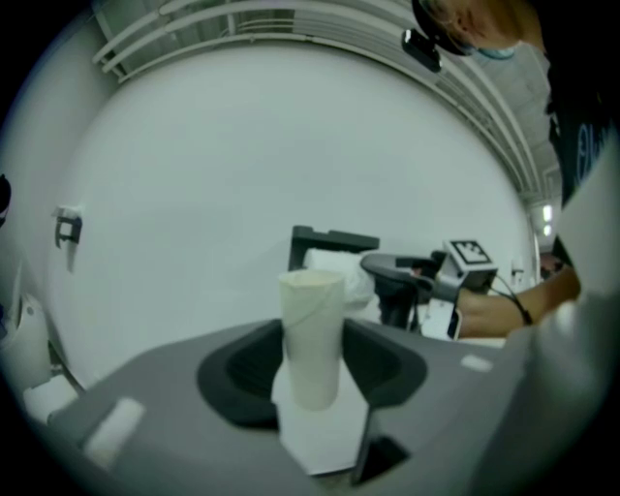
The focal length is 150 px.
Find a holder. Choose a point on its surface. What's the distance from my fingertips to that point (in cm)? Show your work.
Where the fingertips would meet: pixel (321, 314), depth ≈ 11.0 cm
Holder: pixel (330, 241), depth ≈ 24.5 cm
Forward = object depth − fingertip depth = 24.5 − 11.0 = 13.5 cm
Right of the fingertips ≈ 2.5 cm
Down from the fingertips ≈ -6.3 cm
Straight-line distance = √(forward² + right² + down²) = √(13.5² + 2.5² + (-6.3)²) = 15.1 cm
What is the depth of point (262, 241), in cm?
32.0
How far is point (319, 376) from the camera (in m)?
0.082
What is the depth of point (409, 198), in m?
0.400
